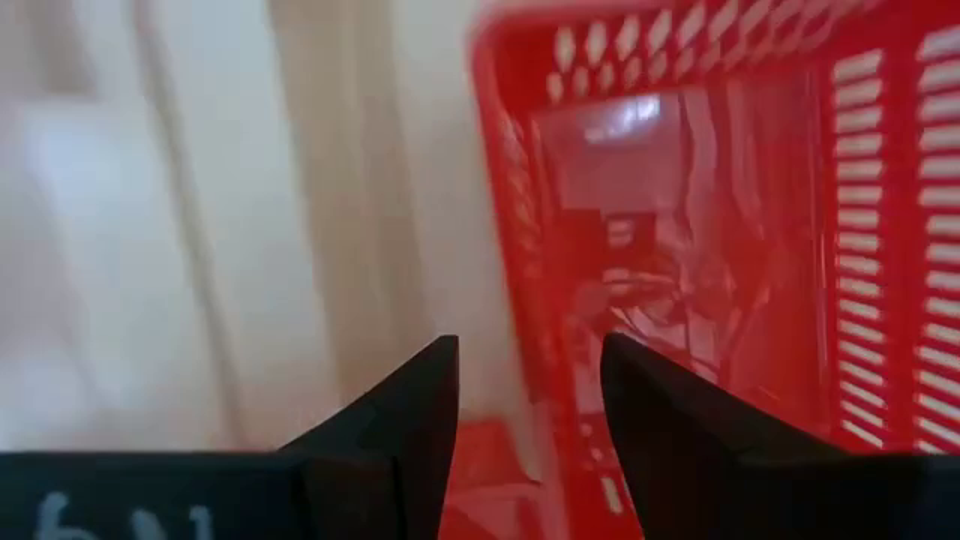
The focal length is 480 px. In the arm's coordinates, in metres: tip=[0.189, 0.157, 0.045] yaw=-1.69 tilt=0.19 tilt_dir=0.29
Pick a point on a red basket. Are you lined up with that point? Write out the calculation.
Red basket: at (722, 135)
Going straight down, the gripper lands at: (525, 291)
Gap right in the picture ≈ 0.065 m
Gap up in the picture ≈ 0.054 m
Picture right, in the arm's axes = (cos(yaw), sin(yaw)) = (cos(-1.69), sin(-1.69)) = (-0.119, -0.993)
Picture up, in the arm's axes = (-sin(yaw), cos(yaw)) = (0.993, -0.119)
Move = gap right * picture right + gap up * picture up = 0.065 * (-0.119, -0.993) + 0.054 * (0.993, -0.119) = (0.046, -0.071) m
Goal = tip + move = (0.189, 0.157) + (0.046, -0.071) = (0.235, 0.086) m
Length of the move = sqrt(0.046^2 + (-0.071)^2) = 0.085 m
Lined up (within 0.02 m)? 0.085 >= 0.02, so no
